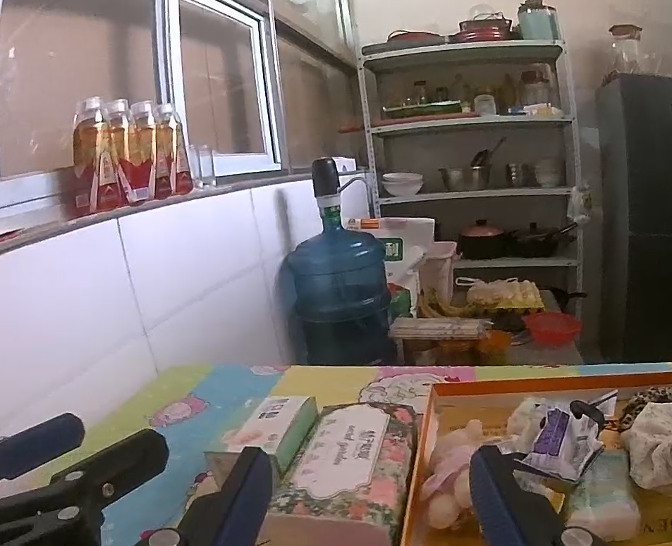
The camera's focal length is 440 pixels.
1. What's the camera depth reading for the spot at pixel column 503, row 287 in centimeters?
152
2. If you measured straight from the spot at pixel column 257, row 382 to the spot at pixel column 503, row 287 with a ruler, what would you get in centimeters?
120
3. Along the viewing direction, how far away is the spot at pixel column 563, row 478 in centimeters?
23
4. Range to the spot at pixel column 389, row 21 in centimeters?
219
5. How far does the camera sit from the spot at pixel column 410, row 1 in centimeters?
212
